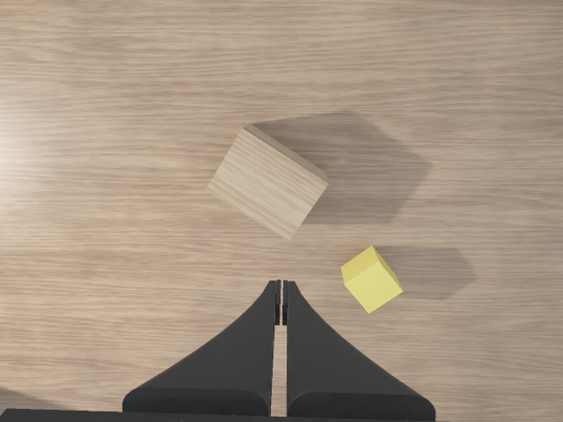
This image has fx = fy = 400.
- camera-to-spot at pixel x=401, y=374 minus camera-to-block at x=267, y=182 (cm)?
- Looks like 7.4 cm.
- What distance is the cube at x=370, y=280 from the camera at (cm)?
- Looks like 25.7 cm.
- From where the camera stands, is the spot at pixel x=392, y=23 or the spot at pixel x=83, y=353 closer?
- That would be the spot at pixel x=392, y=23.
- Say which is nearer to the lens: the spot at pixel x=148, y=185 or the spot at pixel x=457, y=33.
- The spot at pixel x=457, y=33 is closer.
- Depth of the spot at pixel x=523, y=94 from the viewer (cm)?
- Looks like 24.5 cm.
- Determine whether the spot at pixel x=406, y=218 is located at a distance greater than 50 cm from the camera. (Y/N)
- N
